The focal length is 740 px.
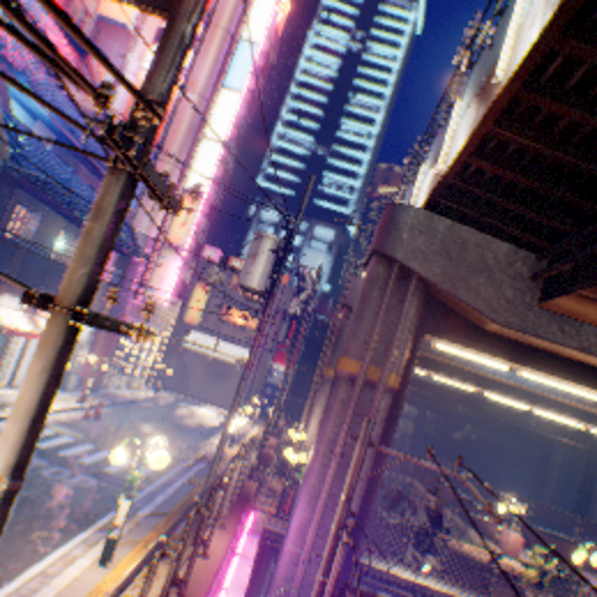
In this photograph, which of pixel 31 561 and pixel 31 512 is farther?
pixel 31 512

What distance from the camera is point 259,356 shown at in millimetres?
66521

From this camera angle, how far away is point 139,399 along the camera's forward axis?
45.7 metres

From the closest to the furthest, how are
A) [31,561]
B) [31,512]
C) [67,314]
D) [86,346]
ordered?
[67,314] < [31,561] < [31,512] < [86,346]

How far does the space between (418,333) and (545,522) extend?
42.5 metres

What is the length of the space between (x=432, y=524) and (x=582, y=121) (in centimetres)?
1528

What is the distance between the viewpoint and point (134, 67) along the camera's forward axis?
4298 centimetres

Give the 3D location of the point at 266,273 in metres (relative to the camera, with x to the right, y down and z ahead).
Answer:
(-0.92, -0.83, 20.68)

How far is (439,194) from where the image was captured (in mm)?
17439

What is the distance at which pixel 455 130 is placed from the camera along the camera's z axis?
16160 mm

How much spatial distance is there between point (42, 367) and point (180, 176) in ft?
132

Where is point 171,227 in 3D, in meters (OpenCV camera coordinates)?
(-7.61, -4.49, 43.75)

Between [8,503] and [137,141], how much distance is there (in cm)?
213

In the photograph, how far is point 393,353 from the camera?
738 inches

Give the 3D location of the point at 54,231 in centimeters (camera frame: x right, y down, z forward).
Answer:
(-971, -280, 2901)

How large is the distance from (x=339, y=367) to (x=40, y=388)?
15.3 m

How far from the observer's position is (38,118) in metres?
28.3

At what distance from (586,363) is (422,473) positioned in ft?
116

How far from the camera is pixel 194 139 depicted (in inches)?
1710

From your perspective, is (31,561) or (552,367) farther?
(552,367)

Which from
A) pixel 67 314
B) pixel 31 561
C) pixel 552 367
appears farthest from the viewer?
pixel 552 367

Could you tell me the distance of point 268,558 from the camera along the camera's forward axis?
22831 mm
